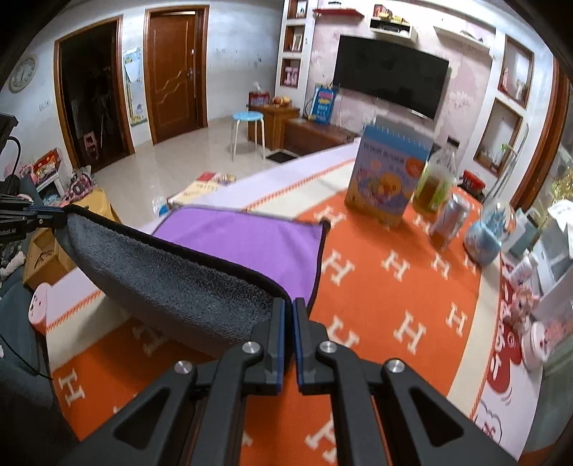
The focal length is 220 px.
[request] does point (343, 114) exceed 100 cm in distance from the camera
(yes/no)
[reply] Yes.
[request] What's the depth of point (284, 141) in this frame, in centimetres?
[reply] 231.6 cm or so.
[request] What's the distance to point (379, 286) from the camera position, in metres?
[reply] 0.308 m, roughly.
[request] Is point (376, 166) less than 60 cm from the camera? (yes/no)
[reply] Yes.
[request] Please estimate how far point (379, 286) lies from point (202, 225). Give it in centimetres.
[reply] It's about 30.3 cm.
